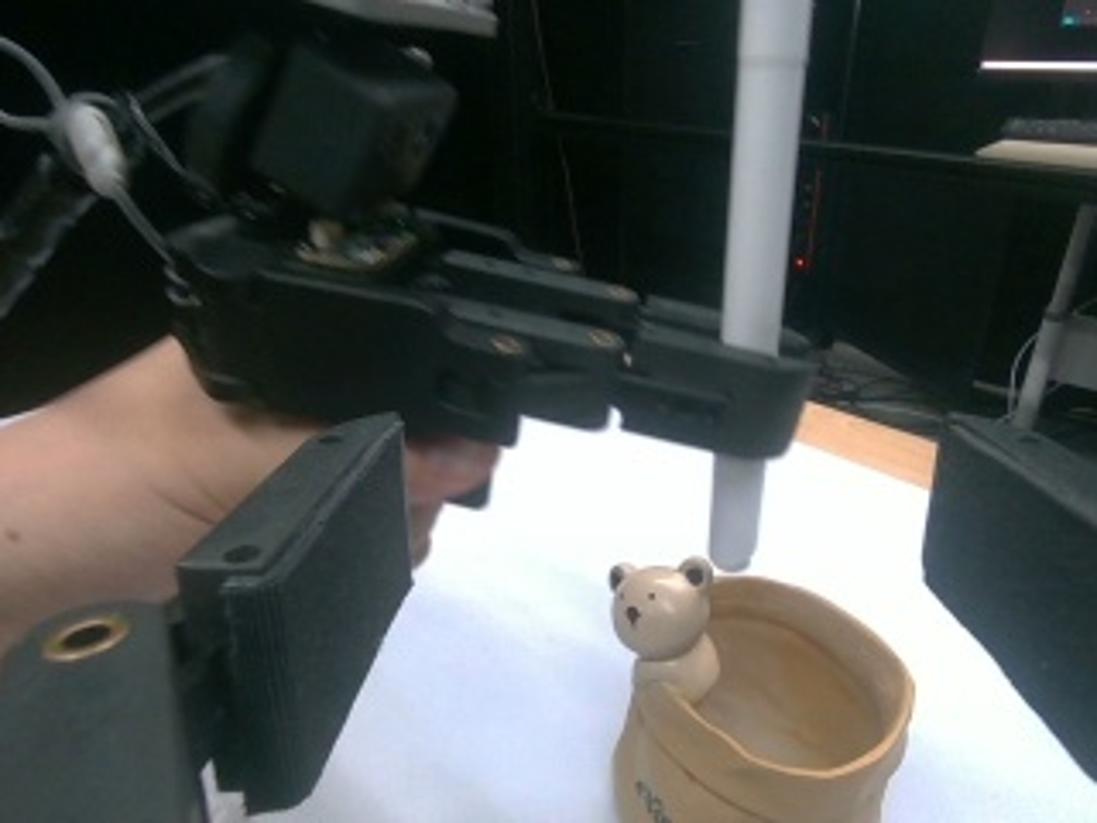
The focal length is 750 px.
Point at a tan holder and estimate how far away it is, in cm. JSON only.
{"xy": [718, 766], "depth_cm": 19.4}
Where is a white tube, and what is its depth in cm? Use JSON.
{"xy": [749, 286], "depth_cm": 15.8}
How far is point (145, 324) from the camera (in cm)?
109.1
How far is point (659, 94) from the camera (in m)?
1.421
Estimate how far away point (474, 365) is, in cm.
14.0
